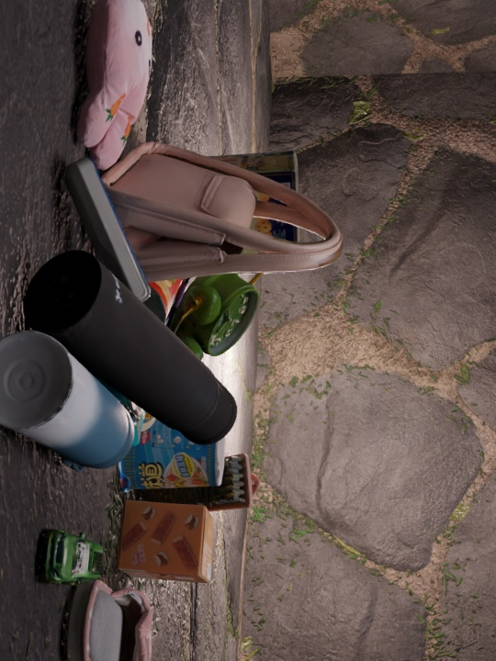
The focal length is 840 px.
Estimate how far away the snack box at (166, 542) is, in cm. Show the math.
Opposite edges: (119, 543), (213, 542)
Real size parallel to the image plane ≈ 10.8 cm
Apparent size = √((213 − 119)² + (543 − 542)²) = 94 px
Depth = focal length × real size ÷ apparent size = 840 × 10.8 ÷ 94 = 96.5 cm
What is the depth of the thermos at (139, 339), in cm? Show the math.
Opposite edges: (34, 273), (236, 419)
Real size parallel to the image plane ≈ 20.4 cm
Apparent size = √((236 − 34)² + (419 − 273)²) = 249 px
Depth = focal length × real size ÷ apparent size = 840 × 20.4 ÷ 249 = 68.8 cm
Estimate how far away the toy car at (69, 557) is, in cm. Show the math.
Opposite edges: (44, 556), (104, 556)
Real size parallel to the image plane ≈ 4.9 cm
Apparent size = 104 − 44 = 60 px
Depth = focal length × real size ÷ apparent size = 840 × 4.9 ÷ 60 = 68.6 cm
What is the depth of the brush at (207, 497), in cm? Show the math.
Opposite edges: (134, 499), (251, 470)
Real size parallel to the image plane ≈ 14.6 cm
Apparent size = √((251 − 134)² + (499 − 470)²) = 121 px
Depth = focal length × real size ÷ apparent size = 840 × 14.6 ÷ 121 = 101.4 cm
